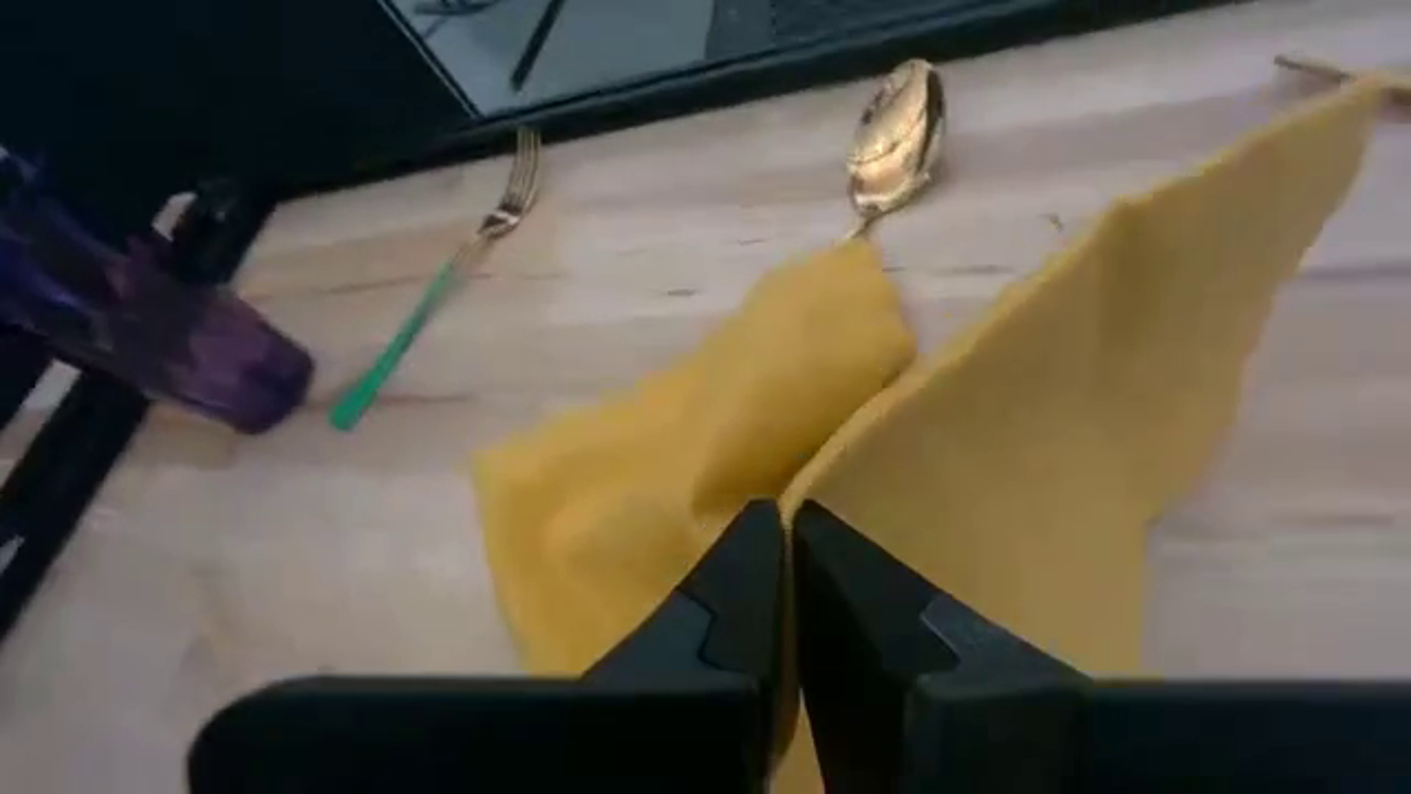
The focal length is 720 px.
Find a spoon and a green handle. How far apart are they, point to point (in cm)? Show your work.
Spoon: pixel (898, 135), depth ≈ 30.1 cm
Green handle: pixel (360, 395), depth ≈ 40.2 cm
Gap across the image ≈ 29.8 cm
Depth gap = 40.2 - 30.1 = 10.1 cm
Distance = √(gap across the image² + depth gap²) = √(29.8² + 10.1²) = 31.5 cm
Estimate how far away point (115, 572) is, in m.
0.42
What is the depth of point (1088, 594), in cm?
19.1
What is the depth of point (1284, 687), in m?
0.04
